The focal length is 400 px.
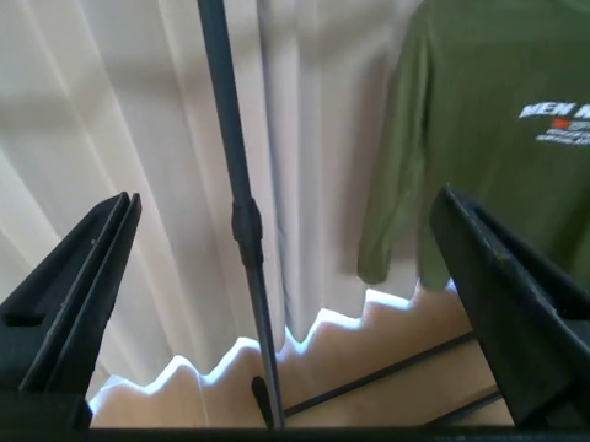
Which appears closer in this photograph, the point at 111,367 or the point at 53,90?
the point at 53,90

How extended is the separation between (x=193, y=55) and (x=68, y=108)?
0.176m

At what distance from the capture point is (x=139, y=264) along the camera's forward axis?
727 mm

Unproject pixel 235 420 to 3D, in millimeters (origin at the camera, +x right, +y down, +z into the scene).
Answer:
(-162, 535, 1052)

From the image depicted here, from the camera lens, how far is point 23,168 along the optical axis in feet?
1.705

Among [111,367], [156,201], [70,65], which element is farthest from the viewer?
[111,367]

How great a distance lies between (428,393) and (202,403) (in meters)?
0.617

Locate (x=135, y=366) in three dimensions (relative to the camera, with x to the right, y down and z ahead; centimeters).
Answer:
(-42.5, 38.9, 102.2)

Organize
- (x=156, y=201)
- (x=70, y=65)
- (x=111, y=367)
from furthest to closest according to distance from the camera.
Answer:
1. (x=111, y=367)
2. (x=156, y=201)
3. (x=70, y=65)

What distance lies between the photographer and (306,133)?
2.180ft

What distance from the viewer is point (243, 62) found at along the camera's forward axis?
1.717 feet

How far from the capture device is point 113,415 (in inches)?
41.31

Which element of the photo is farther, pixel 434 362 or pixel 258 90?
pixel 434 362

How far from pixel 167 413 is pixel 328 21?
1.029 metres

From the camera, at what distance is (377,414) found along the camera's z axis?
1077 millimetres

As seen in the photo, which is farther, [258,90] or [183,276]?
[183,276]

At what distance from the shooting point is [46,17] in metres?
0.412

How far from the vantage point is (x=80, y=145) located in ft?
1.720

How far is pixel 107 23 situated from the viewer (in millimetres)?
446

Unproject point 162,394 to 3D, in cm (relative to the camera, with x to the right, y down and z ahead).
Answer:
(-37.4, 49.1, 109.0)

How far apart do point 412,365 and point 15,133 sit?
110.2 cm

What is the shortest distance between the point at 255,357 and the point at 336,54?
88.2cm

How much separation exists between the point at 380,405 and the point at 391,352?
0.156 m
